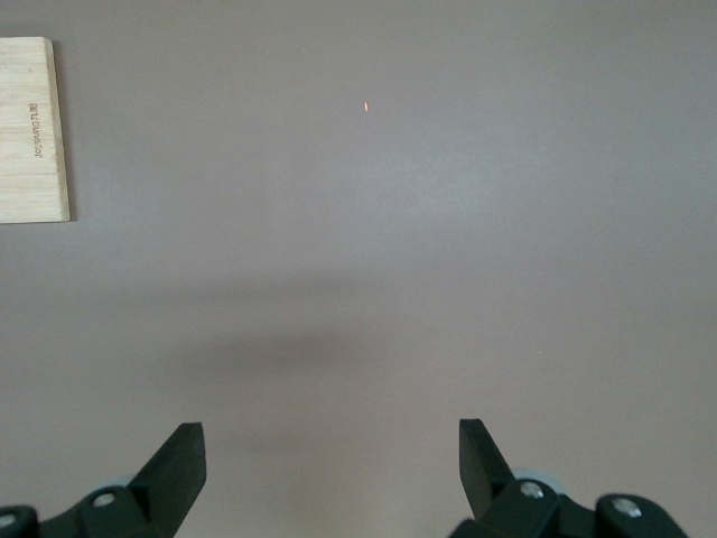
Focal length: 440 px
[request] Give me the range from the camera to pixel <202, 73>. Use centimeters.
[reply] 57.2 cm
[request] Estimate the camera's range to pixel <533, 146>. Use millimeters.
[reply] 575 mm
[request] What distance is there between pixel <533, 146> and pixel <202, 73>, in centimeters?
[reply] 45.2 cm
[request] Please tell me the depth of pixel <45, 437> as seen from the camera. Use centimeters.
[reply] 63.4 cm
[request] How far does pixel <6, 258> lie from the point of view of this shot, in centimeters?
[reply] 60.3 cm
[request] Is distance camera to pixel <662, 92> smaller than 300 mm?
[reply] no
